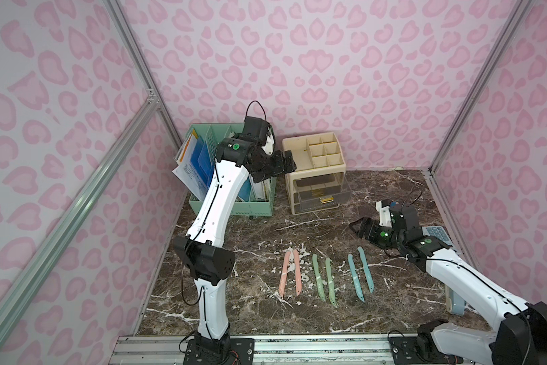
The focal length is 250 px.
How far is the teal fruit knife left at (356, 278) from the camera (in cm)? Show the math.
Physical span ≈ 16.3 cm
Edge pixels: (349, 254), (362, 301)
Apparent span = √((362 - 349)² + (301 - 254)²) = 49 px
Depth = focal length × physical span / apparent span = 250 × 16.3 / 49 = 83.2 cm
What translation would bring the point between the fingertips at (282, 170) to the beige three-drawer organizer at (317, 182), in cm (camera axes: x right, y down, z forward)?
12.3, 3.2, 15.3
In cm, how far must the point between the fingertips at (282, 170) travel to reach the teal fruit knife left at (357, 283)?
46.7
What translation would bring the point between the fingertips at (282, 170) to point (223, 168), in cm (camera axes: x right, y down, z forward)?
-10.8, 1.7, -27.7
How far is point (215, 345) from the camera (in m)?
0.64
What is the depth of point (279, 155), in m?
0.72
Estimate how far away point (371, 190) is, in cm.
115.9
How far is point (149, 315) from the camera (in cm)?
82.6
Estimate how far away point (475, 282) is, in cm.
49.0
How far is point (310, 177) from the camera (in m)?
0.89
